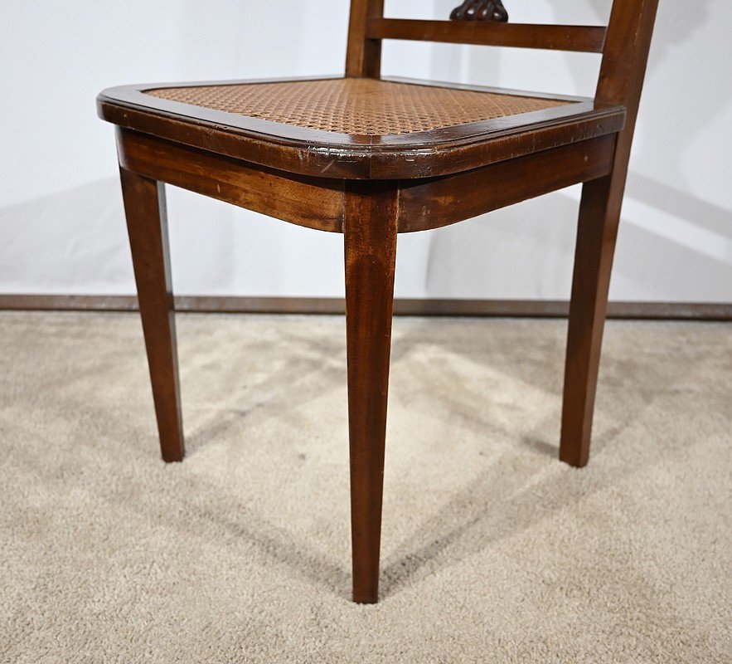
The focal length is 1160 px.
In this picture, how far from the camera is the caned seat at (x=360, y=123)? Tell me briefly.
The depth of the caned seat at (x=360, y=123) is 1.16m.

How long is the caned seat at (x=360, y=123) in reality? Tell me briefly.
End to end, the caned seat at (x=360, y=123) spans about 0.53m.

From this vantage point, how far off is the horizontal back rail at (x=490, y=33)? Tell me briefly.
The horizontal back rail at (x=490, y=33) sits 1.47m from the camera.

